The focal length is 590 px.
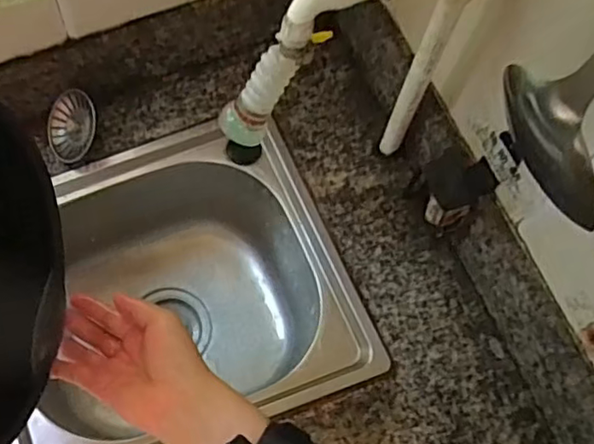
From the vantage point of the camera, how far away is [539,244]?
56.3cm

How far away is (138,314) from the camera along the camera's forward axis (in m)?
0.418

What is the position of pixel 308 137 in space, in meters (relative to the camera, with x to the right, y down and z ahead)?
(0.008, -0.089, 0.690)

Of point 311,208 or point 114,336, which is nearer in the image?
point 114,336

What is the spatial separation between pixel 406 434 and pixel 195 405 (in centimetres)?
27.2

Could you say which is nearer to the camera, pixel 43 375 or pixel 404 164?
pixel 43 375

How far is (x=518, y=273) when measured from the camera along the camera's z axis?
574 mm

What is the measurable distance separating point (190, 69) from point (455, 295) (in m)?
0.386

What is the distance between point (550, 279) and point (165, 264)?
45.5cm

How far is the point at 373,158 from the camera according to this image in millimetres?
693

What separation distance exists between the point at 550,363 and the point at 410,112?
266mm

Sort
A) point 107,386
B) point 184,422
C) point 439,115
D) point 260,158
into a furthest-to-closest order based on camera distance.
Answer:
point 260,158
point 439,115
point 107,386
point 184,422

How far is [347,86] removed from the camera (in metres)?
0.723

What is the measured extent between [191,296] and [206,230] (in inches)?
3.65

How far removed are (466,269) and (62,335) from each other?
0.407 m

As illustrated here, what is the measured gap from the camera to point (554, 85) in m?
0.319

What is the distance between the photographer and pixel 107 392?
407 millimetres

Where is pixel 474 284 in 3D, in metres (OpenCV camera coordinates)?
(0.173, 0.067, 0.635)

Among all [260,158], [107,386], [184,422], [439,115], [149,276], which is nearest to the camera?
[184,422]

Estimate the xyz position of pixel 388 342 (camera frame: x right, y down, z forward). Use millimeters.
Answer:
(89, 123, 608)

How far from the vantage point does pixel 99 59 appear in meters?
0.636

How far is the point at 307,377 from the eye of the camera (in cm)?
58.6
